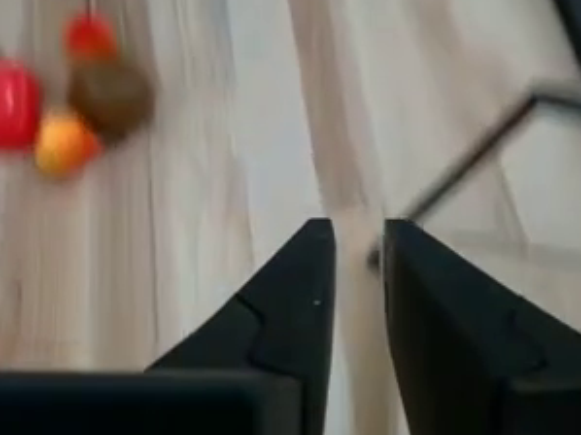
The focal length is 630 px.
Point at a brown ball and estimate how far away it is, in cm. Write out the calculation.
Position in the image: (111, 88)
Endpoints: (79, 63), (142, 126)
Size in the image = √((142 - 79)² + (126 - 63)²) = 89 px
Actual size ≈ 5.0 cm
Distance from the camera = focal length × actual size / size in the image = 630 × 5.0 / 89 = 35.4 cm
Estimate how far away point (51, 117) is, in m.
0.365
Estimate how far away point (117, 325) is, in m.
0.320
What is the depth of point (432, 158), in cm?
41.7
